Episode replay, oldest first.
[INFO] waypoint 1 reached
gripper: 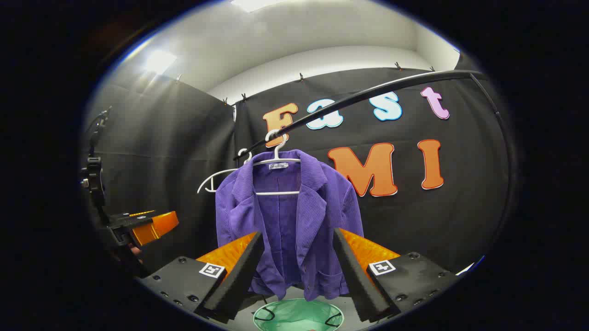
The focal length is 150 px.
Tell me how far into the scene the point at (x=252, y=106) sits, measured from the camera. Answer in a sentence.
Its depth is about 113.9 cm.
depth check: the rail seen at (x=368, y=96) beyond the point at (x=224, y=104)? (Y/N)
N
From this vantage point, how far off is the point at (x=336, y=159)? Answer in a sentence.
That's 84.5 cm.
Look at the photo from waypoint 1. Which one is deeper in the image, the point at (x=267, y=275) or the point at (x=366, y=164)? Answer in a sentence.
The more distant is the point at (x=366, y=164).
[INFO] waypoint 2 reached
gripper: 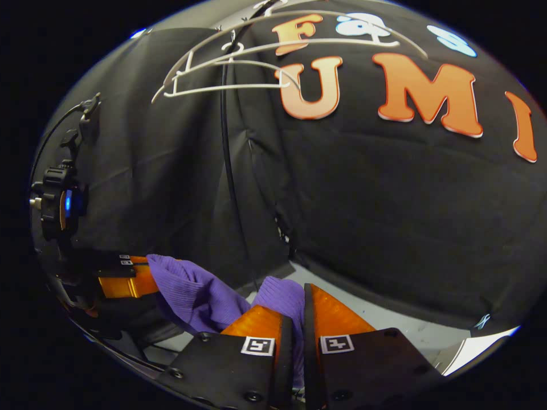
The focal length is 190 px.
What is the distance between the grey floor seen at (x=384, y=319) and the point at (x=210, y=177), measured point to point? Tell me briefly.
About 132.0 cm, straight-line.
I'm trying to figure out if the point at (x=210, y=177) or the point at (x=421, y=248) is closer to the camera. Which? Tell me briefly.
Looks like the point at (x=421, y=248).
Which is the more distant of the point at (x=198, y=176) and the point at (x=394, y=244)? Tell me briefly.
The point at (x=198, y=176), I'd say.
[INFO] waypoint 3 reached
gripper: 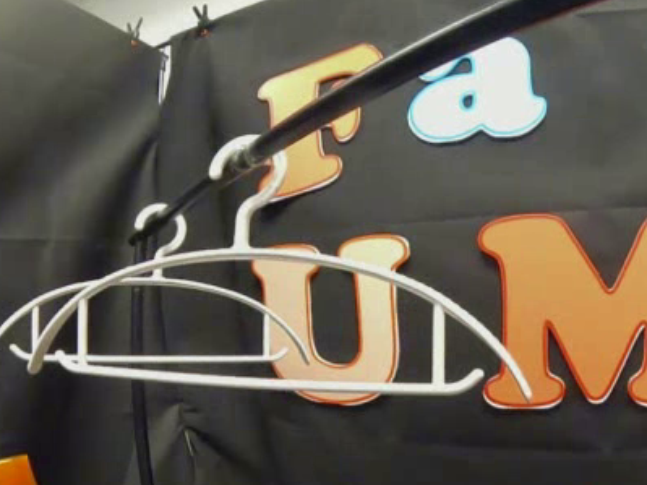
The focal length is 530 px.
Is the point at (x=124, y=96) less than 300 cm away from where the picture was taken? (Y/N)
Y
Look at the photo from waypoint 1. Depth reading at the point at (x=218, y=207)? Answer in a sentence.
The camera is 37.5 cm from the point at (x=218, y=207).
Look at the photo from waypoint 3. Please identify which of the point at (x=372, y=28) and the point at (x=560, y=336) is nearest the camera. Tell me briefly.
Should be the point at (x=560, y=336).
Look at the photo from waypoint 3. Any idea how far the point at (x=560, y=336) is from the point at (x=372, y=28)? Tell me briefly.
Roughly 77.6 cm.
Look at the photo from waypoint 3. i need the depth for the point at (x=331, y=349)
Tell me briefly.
Close to 92.7 cm.
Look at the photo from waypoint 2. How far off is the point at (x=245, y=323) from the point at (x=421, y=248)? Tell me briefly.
Just about 86.3 cm.
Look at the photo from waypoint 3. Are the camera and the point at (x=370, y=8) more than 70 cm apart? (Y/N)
Y
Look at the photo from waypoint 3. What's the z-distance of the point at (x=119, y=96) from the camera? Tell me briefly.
About 114.4 cm.
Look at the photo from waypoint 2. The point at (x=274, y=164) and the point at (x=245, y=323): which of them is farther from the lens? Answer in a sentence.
The point at (x=274, y=164) is further.
